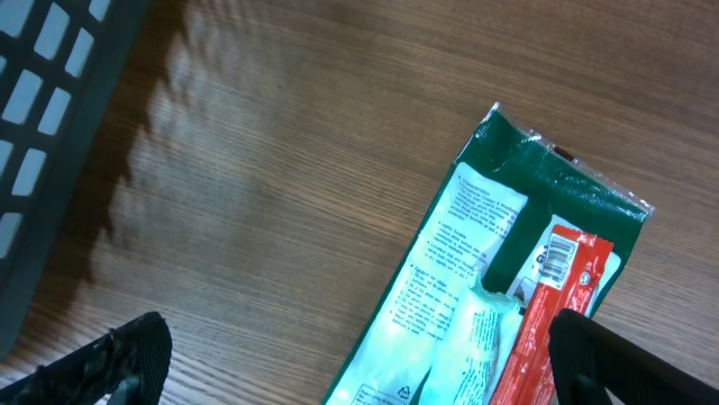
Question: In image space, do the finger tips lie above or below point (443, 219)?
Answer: below

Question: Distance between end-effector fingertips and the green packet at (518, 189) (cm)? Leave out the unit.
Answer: 18.9

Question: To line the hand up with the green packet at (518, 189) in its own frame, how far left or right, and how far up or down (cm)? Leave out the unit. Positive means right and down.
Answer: [10.5, 2.6]

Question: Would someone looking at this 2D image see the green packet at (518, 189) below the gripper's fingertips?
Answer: no

